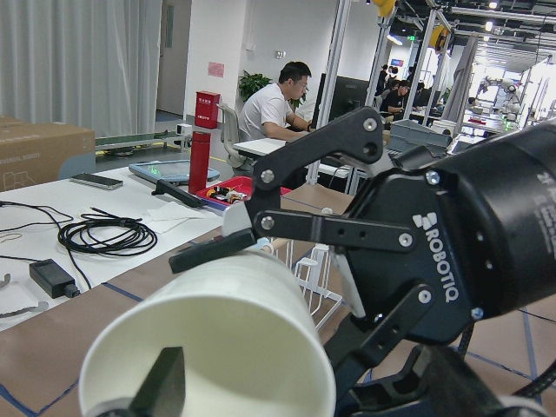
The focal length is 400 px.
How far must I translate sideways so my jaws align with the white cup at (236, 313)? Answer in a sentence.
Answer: Relative to the jaws, the side-to-side position of the white cup at (236, 313) is 3.1 cm to the left.
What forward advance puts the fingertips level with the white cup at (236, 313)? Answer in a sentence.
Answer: The gripper's remaining advance to be level with the white cup at (236, 313) is 1.6 cm.
